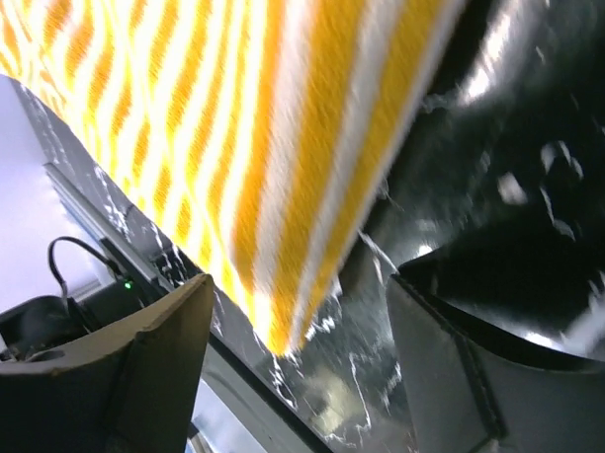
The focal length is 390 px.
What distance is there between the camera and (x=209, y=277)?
145mm

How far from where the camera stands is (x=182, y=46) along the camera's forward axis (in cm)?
13.6

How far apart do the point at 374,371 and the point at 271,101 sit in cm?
14.3

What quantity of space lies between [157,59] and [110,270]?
1.481 ft

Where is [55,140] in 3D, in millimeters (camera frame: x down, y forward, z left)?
(-106, 473, 303)

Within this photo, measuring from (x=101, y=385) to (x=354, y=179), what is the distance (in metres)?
0.081

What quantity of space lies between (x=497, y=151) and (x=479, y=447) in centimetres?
6.9

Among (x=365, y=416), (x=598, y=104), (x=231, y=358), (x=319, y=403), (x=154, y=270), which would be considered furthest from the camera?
(x=154, y=270)

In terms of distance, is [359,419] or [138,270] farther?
[138,270]

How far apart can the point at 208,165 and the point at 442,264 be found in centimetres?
9.3

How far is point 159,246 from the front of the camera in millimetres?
364

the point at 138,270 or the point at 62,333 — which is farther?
the point at 138,270

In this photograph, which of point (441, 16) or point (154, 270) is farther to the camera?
point (154, 270)

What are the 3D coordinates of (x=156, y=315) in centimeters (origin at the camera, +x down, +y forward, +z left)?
(2.3, 10.0, 3.8)

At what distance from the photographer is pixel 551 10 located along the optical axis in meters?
0.078

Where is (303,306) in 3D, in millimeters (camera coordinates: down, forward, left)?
(32, 154, -1)

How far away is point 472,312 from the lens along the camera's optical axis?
0.129 metres

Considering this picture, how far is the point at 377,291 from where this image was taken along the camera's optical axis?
161mm

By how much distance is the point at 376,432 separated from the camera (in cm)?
22.4

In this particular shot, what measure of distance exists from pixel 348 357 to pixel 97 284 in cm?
75.4

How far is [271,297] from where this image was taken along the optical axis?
159mm

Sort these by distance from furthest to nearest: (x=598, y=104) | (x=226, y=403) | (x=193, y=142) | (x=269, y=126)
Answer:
(x=226, y=403), (x=193, y=142), (x=269, y=126), (x=598, y=104)

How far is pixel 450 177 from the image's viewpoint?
0.112 m
